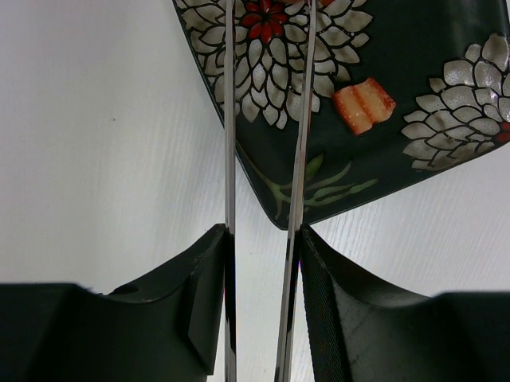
left or right of the gripper, the dark floral plate near x=414, y=56?
1: right 2: left
1
How far to go forward till I'm level with the dark floral plate near x=414, y=56?
1: 5.1 inches 2: 10.4 inches
1
